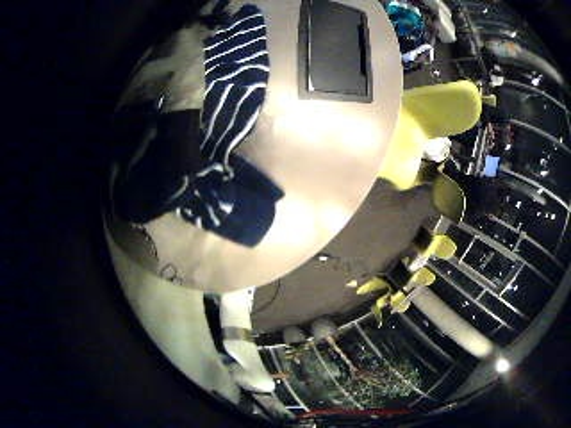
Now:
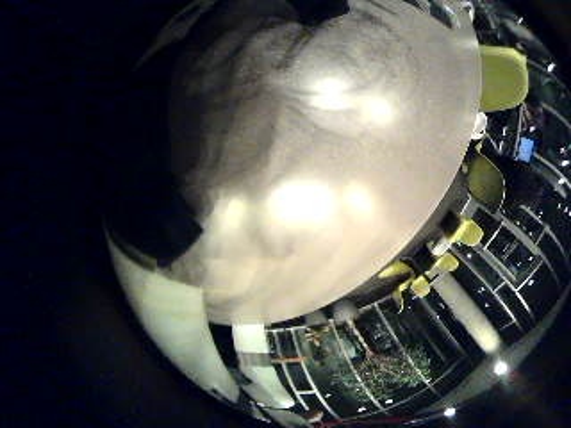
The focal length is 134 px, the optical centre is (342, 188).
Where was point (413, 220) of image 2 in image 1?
[345, 199]
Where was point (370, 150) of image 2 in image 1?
[320, 165]
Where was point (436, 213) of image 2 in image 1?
[408, 229]
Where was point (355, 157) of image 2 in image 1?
[315, 167]
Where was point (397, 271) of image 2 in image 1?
[373, 288]
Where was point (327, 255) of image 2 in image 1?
[304, 207]
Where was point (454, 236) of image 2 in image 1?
[428, 250]
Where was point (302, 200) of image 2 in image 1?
[298, 179]
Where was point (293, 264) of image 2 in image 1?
[290, 209]
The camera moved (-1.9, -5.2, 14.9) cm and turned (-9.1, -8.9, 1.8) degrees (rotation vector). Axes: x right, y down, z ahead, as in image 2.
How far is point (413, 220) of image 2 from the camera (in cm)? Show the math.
Match in image 1: (345, 199)
Lens distortion: too large to triangulate
Depth by eye ~ 11.7 cm
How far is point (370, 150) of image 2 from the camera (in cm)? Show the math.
Match in image 1: (320, 165)
Lens distortion: small
Without the rotation = (320, 165) rotated by (9.1, 8.9, -1.8) degrees = (340, 143)
Disparity in x = 340 - 370 = -30 px
Pixels from centre = 340 - 342 = -2 px
Depth = (focal length * move right - pixels from centre * move ahead) / disparity = (134 * (-1.9) - (-2) * 14.9) / (-30) = (-254.6 - (-29.8)) / (-30) = -224.8 / (-30) = 7.5 cm
